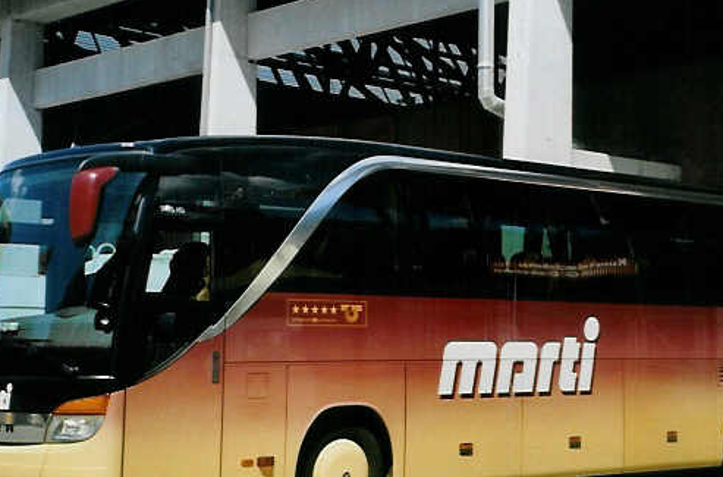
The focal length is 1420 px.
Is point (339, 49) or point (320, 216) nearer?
point (320, 216)

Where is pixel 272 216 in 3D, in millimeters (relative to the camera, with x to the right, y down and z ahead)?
(-721, -178, 11506)

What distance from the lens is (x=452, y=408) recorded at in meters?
12.9

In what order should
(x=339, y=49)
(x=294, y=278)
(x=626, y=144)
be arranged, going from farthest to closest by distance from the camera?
1. (x=339, y=49)
2. (x=626, y=144)
3. (x=294, y=278)

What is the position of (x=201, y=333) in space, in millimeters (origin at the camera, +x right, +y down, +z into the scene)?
(-1230, 734, 11003)

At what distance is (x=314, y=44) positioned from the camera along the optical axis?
2796 cm

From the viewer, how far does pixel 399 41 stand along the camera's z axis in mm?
35175

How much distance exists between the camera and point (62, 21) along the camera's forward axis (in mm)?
35854

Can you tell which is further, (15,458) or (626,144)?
(626,144)

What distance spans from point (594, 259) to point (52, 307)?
19.0 feet

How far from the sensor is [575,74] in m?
31.1

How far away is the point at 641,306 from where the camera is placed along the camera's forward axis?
14.6 meters

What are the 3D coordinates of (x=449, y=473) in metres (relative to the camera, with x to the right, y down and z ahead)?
(0.80, 2.13, 12.89)

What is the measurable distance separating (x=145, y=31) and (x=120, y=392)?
29516 mm

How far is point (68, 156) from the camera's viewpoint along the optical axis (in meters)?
11.5

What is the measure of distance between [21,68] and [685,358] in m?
23.6

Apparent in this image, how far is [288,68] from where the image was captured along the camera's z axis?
3485cm

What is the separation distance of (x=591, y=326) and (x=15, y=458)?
604 cm

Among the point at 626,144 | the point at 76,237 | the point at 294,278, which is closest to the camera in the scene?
the point at 76,237

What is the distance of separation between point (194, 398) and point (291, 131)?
30006 mm

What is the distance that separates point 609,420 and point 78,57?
27.1 meters

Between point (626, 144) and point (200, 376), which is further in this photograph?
point (626, 144)

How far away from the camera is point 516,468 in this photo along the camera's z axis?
1347 cm
